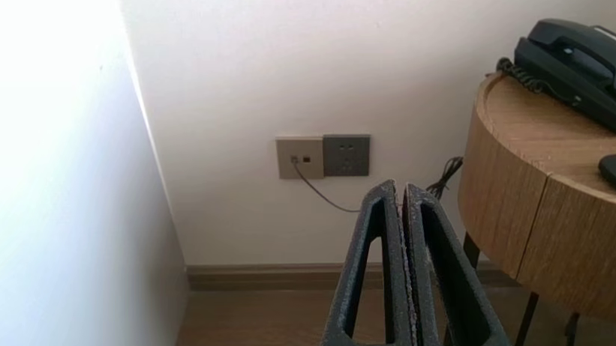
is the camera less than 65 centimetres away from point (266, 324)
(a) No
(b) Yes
a
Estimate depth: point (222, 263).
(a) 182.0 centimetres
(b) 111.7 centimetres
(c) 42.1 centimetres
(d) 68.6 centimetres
b
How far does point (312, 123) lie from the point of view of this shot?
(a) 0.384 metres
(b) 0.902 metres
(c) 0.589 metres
b
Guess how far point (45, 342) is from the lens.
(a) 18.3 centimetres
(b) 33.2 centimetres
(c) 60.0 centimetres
c
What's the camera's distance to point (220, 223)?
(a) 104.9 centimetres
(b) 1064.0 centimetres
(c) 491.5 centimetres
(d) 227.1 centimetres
a
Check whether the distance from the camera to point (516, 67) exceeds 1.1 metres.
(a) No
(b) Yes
a
